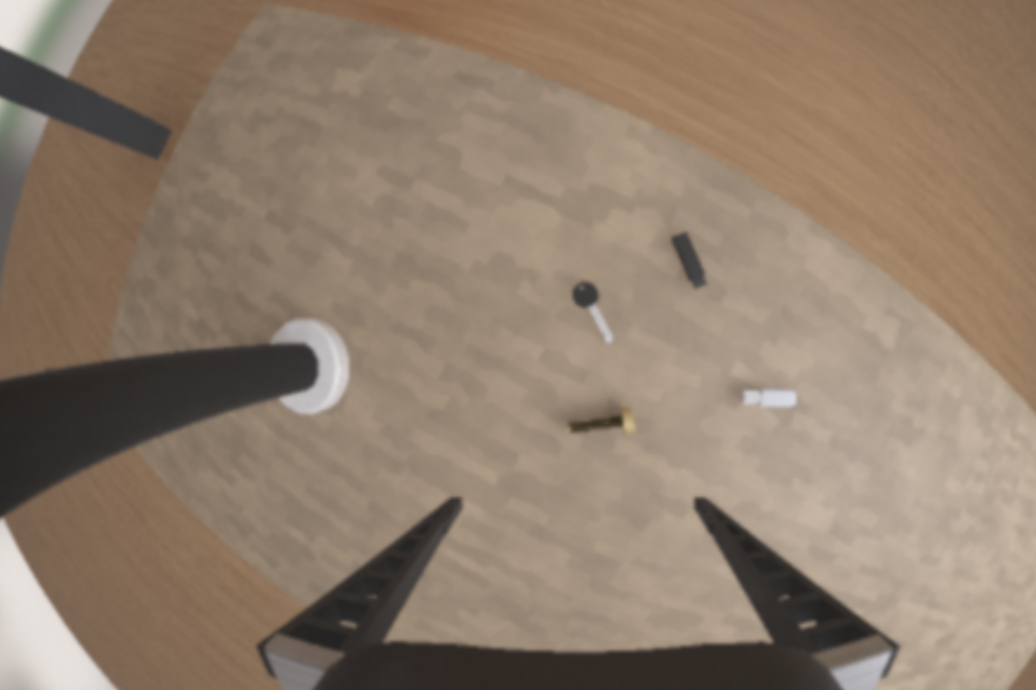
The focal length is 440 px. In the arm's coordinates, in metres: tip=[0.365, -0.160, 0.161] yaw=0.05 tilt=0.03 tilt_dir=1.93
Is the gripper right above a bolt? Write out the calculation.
Bolt: at (603, 422)
Going straight down, the gripper lands at: (580, 409)
Gap right in the image ≈ 0.020 m
Gap up in the image ≈ -0.009 m
Image right, in the arm's axes = (cos(yaw), sin(yaw)) = (cos(0.05), sin(0.05)) = (0.999, 0.050)
Image up, in the arm's axes = (-sin(yaw), cos(yaw)) = (-0.050, 0.999)
Move = gap right × image right + gap up × image up = 0.020 × (0.999, 0.050) + (-0.009) × (-0.050, 0.999) = (0.020, -0.008) m
New position = tip + move = (0.365, -0.160) + (0.020, -0.008) = (0.385, -0.168) m
Length of the move = √(0.020² + (-0.008)²) = 0.022 m
Lined up (within 0.02 m)? 0.022 ≥ 0.02, so no
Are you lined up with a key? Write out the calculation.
Key: at (589, 302)
Going straight down, the gripper lands at: (580, 409)
Gap right in the image ≈ 0.008 m
Gap up in the image ≈ 0.091 m
Image right, in the arm's axes = (cos(yaw), sin(yaw)) = (cos(0.05), sin(0.05)) = (0.999, 0.050)
Image up, in the arm's axes = (-sin(yaw), cos(yaw)) = (-0.050, 0.999)
Move = gap right × image right + gap up × image up = 0.008 × (0.999, 0.050) + 0.091 × (-0.050, 0.999) = (0.003, 0.091) m
New position = tip + move = (0.365, -0.160) + (0.003, 0.091) = (0.368, -0.069) m
Length of the move = √(0.003² + 0.091²) = 0.091 m
Lined up (within 0.02 m)? 0.091 ≥ 0.02, so no
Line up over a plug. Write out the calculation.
Plug: at (688, 260)
Going straight down, the gripper lands at: (580, 409)
Gap right in the image ≈ 0.091 m
Gap up in the image ≈ 0.127 m
Image right, in the arm's axes = (cos(yaw), sin(yaw)) = (cos(0.05), sin(0.05)) = (0.999, 0.050)
Image up, in the arm's axes = (-sin(yaw), cos(yaw)) = (-0.050, 0.999)
Move = gap right × image right + gap up × image up = 0.091 × (0.999, 0.050) + 0.127 × (-0.050, 0.999) = (0.085, 0.131) m
New position = tip + move = (0.365, -0.160) + (0.085, 0.131) = (0.450, -0.029) m
Length of the move = √(0.085² + 0.131²) = 0.156 m
Lined up before moving (within 0.02 m)? 0.156 ≥ 0.02, so no
